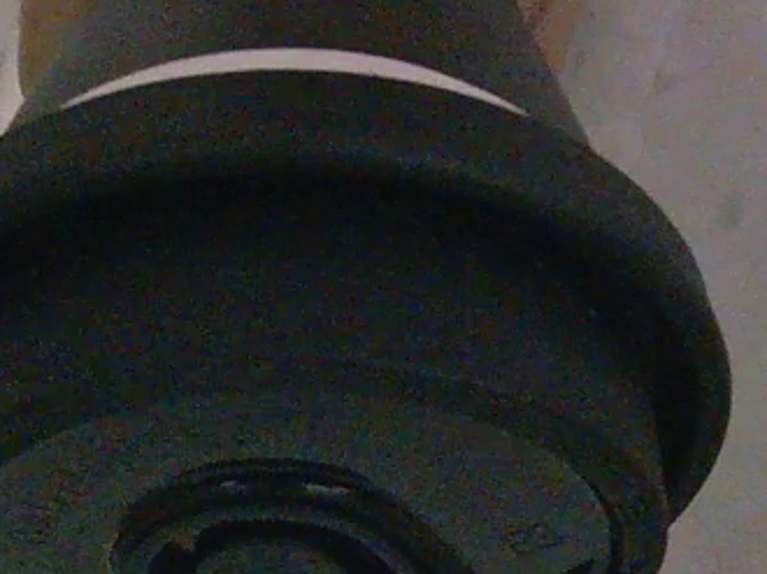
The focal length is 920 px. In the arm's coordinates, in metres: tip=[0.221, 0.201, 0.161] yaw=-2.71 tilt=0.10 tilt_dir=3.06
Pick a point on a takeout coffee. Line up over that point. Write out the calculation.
Takeout coffee: pixel (296, 312)
Spot straight below the gripper: (394, 496)
Offset right in the picture ≈ -0.009 m
Offset up in the picture ≈ 0.033 m
Picture right, in the arm's axes = (cos(yaw), sin(yaw)) = (cos(-2.71), sin(-2.71)) = (-0.908, -0.418)
Picture up, in the arm's axes = (-sin(yaw), cos(yaw)) = (0.418, -0.908)
Move = offset right * picture right + offset up * picture up = -0.009 * (-0.908, -0.418) + 0.033 * (0.418, -0.908) = (0.022, -0.026) m
Goal = tip + move = (0.221, 0.201) + (0.022, -0.026) = (0.243, 0.175) m
Length of the move = sqrt(0.022^2 + (-0.026)^2) = 0.034 m
Already lined up (within 0.02 m)? 0.034 >= 0.02, so no
